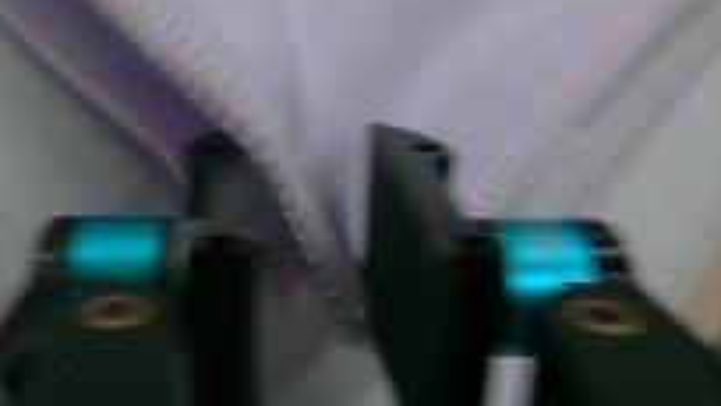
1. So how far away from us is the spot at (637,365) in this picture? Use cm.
6.9
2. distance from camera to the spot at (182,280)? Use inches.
3.0
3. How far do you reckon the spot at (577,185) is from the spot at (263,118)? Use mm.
87
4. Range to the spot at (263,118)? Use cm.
9.7
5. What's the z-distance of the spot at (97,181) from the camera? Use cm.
11.4
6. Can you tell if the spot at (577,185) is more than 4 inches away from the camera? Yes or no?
yes
